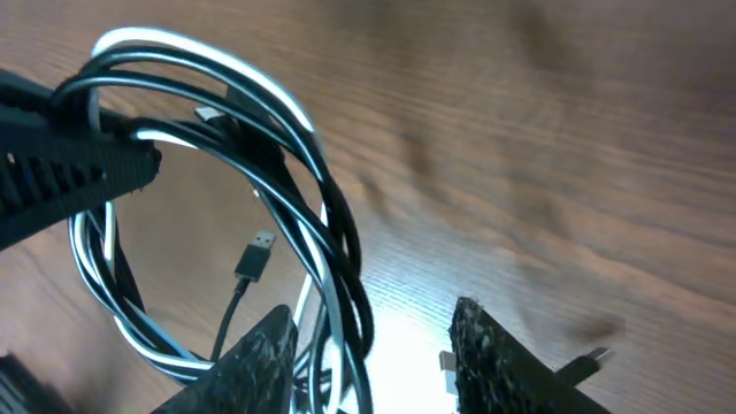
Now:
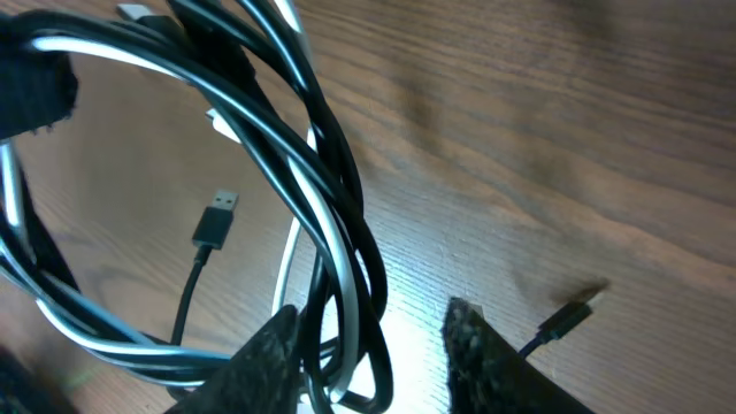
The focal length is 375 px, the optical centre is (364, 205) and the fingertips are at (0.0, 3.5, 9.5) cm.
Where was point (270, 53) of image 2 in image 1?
[295, 148]
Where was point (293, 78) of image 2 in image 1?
[311, 168]
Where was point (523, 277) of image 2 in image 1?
[529, 313]
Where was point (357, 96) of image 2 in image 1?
[372, 151]
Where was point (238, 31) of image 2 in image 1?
[273, 133]
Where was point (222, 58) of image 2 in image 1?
[262, 149]
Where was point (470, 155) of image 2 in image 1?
[475, 202]
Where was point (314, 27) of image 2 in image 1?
[332, 91]
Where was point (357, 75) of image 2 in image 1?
[371, 133]
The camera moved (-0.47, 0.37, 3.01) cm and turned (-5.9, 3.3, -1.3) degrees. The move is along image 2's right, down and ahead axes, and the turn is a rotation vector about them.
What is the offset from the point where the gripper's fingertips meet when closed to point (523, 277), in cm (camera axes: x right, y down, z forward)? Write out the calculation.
In image 1: (529, 313)
Lens distortion: small
With the camera's turn undone = (529, 313) rotated by (5.9, -3.3, 1.3) degrees = (498, 274)
Shift in x = 498 - 523 = -25 px
Pixels from centre = 498 - 364 = 134 px
Depth = (focal length * move right - pixels from centre * move ahead) / shift = (375 * (-0.47) - 134 * 3.01) / (-25) = (-176.25 - 403.34) / (-25) = -579.59 / (-25) = 23.2 cm
Right of the camera = (x - centre x) * depth / focal length = (523 - 364) * 23.2 / 375 = 9.8 cm
Down from the camera = (y - centre y) * depth / focal length = (277 - 205) * 23.2 / 375 = 4.5 cm
Offset = (right, down, depth) - fingertips = (9.8, 4.5, 23.2) - (0.0, 3.5, 9.5) = (9.8, 1.0, 13.7) cm
If I closed now, would that point be between the fingertips? no
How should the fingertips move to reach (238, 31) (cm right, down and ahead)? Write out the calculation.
In image 1: (273, 133)
Lens distortion: small
With the camera's turn undone = (273, 133) rotated by (5.9, -3.3, 1.3) degrees = (249, 88)
Shift in y = 88 - 31 = 57 px
Pixels from centre = 88 - 205 = -117 px
Depth = (focal length * move down - pixels from centre * move ahead) / shift = (375 * 0.37 - (-117) * 3.01) / 57 = (138.75 - (-352.17)) / 57 = 490.92 / 57 = 8.6 cm
Right of the camera = (x - centre x) * depth / focal length = (238 - 364) * 8.6 / 375 = -2.9 cm
Down from the camera = (y - centre y) * depth / focal length = (31 - 205) * 8.6 / 375 = -4.0 cm
Offset = (right, down, depth) - fingertips = (-2.9, -4.0, 8.6) - (0.0, 3.5, 9.5) = (-2.9, -7.5, -0.9) cm
If I closed now, would that point be between the fingertips? no
